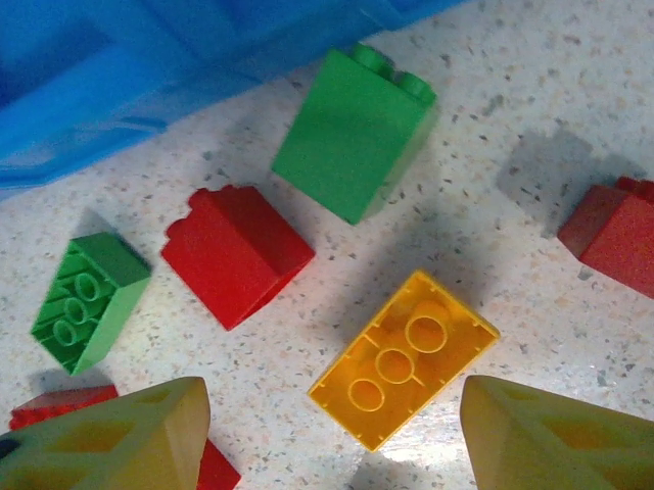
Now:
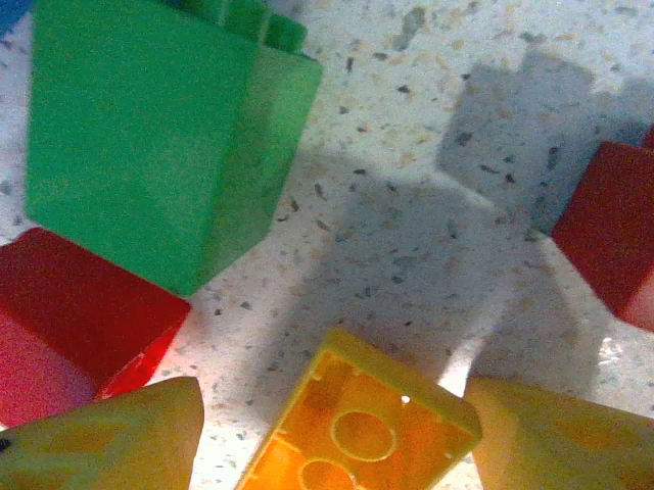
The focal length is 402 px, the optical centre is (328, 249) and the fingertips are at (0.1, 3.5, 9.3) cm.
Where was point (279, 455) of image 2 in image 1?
[361, 350]
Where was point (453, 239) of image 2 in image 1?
[497, 229]
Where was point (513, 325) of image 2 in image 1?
[526, 290]
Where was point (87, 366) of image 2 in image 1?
[272, 265]
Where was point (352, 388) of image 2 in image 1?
[423, 305]
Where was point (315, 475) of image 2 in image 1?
[386, 362]
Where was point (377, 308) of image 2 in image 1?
[440, 268]
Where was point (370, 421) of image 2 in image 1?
[432, 324]
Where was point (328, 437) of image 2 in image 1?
[402, 334]
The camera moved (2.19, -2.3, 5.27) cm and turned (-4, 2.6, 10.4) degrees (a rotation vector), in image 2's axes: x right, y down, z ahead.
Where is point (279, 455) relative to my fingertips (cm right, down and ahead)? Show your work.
Match in image 1: (361, 350)
Lens distortion: small
Without the rotation = (361, 350) rotated by (4, -2.6, -10.4) degrees = (357, 315)
Parallax in y = 315 - 455 = -140 px
Pixels from centre = 315 - 249 = 66 px
Depth = (focal length * move down - pixels from centre * move ahead) / parallax = (402 * (-2.3) - 66 * 5.27) / (-140) = (-924.6 - 347.82) / (-140) = -1272.42 / (-140) = 9.1 cm
Right of the camera = (x - centre x) * depth / focal length = (279 - 328) * 9.1 / 402 = -1.1 cm
Down from the camera = (y - centre y) * depth / focal length = (455 - 249) * 9.1 / 402 = 4.7 cm
Offset = (right, down, depth) - fingertips = (-1.1, 4.7, 9.1) - (0.1, 3.5, 9.3) = (-1.2, 1.2, -0.2) cm
Between the fingers? maybe
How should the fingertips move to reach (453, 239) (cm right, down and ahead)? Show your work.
Match in image 1: (497, 229)
Lens distortion: small
Without the rotation = (497, 229) rotated by (4, -2.6, -10.4) degrees = (469, 173)
Parallax in y = 173 - 239 = -66 px
Pixels from centre = 173 - 249 = -76 px
Depth = (focal length * move down - pixels from centre * move ahead) / parallax = (402 * (-2.3) - (-76) * 5.27) / (-66) = (-924.6 - (-400.52)) / (-66) = -524.08 / (-66) = 7.9 cm
Right of the camera = (x - centre x) * depth / focal length = (453 - 328) * 7.9 / 402 = 2.5 cm
Down from the camera = (y - centre y) * depth / focal length = (239 - 249) * 7.9 / 402 = -0.2 cm
Offset = (right, down, depth) - fingertips = (2.5, -0.2, 7.9) - (0.1, 3.5, 9.3) = (2.4, -3.7, -1.4) cm
Between the fingers? no
